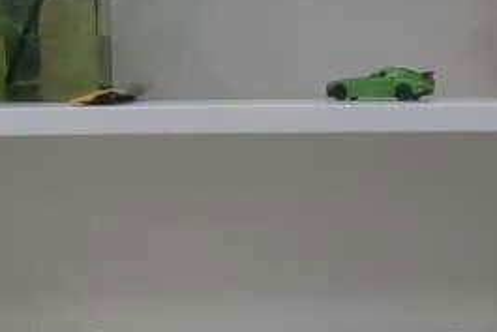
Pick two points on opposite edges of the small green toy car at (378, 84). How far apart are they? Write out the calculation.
Real size ≈ 7.8 cm
Opposite edges: (329, 84), (434, 84)
Size in pixels = 434 − 329 = 105 px
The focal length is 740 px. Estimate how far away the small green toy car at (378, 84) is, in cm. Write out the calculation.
Distance = focal length × real size ÷ size in pixels = 740 × 7.8 ÷ 105 = 55.0 cm
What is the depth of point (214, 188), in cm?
73.0
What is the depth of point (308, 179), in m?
0.73
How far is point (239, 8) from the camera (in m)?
0.71
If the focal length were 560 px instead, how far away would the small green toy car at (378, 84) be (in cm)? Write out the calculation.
Distance = focal length × real size ÷ size in pixels = 560 × 7.8 ÷ 105 = 41.6 cm
